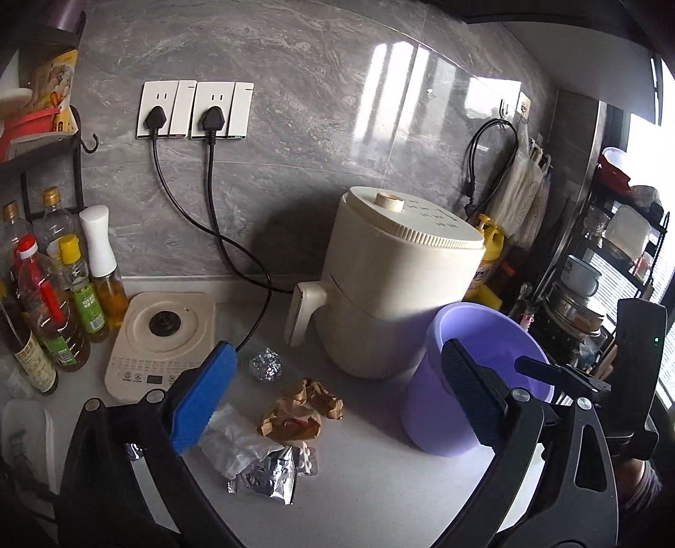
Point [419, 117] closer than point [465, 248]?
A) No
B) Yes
A) No

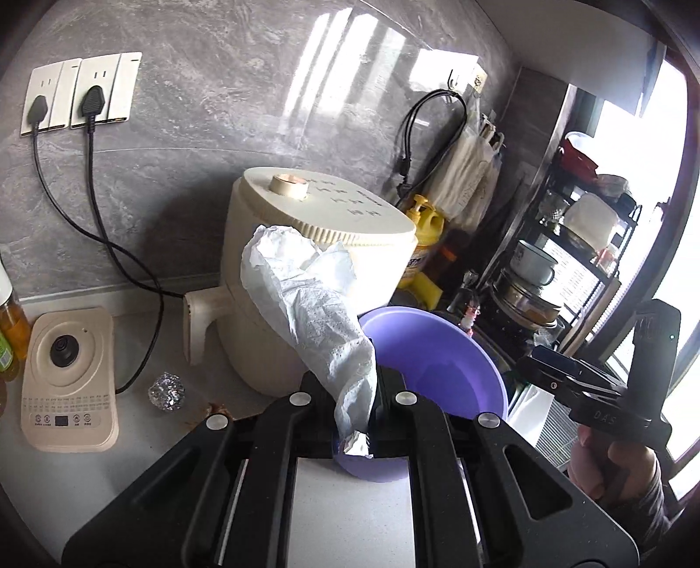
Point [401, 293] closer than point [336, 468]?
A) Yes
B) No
B) No

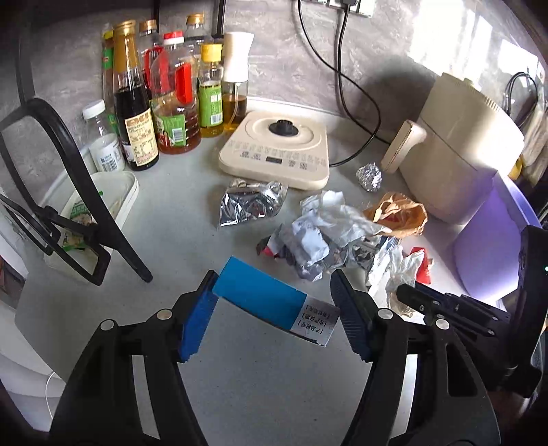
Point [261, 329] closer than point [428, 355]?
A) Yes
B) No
B) No

